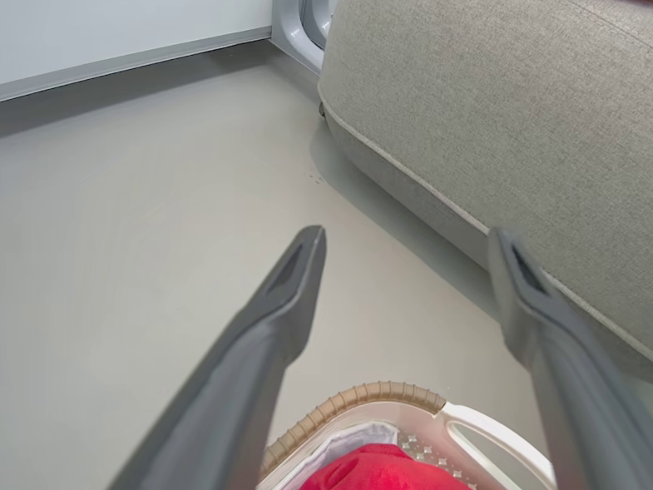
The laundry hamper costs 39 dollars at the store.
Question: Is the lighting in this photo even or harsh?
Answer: The lighting is soft and fairly even, with only gentle shadows.

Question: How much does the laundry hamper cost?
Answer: 39 dollars

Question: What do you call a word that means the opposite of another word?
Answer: An antonym

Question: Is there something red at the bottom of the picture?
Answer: Yes, there is.

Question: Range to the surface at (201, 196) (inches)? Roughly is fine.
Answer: 22 inches

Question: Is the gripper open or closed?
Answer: It is open.

